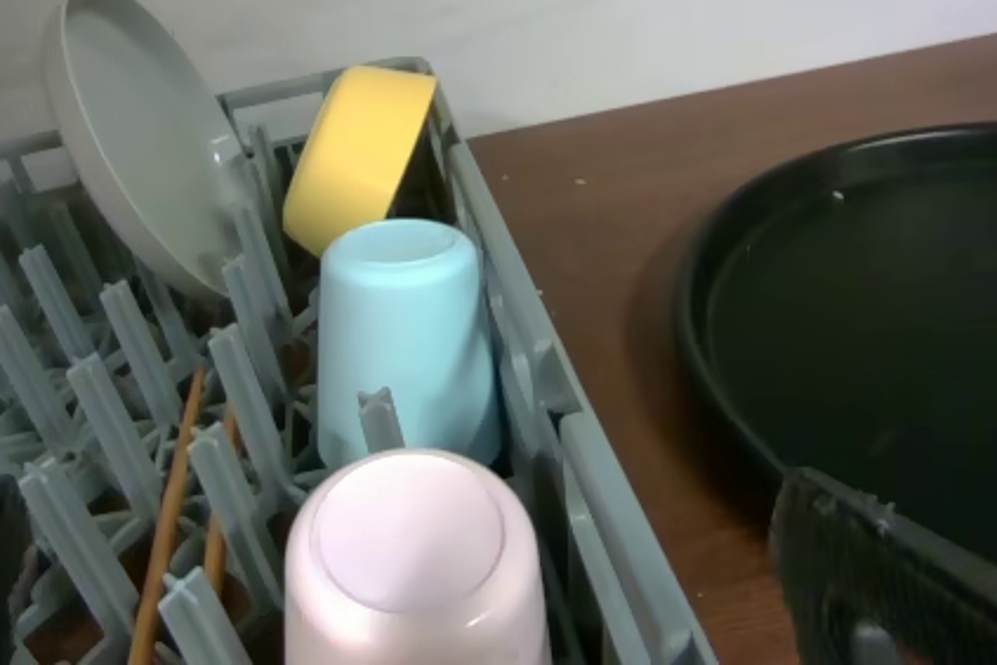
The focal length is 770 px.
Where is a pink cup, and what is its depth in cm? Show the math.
Position in the image: (413, 569)
Edges: (286, 556), (538, 556)
Size in the image = 538 - 286 = 252 px
Real size: about 5.9 cm
Distance = focal length * real size / size in the image = 770 * 5.9 / 252 = 18.0 cm
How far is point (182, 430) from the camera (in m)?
0.35
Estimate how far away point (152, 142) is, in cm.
42.4
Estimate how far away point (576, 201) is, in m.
0.50
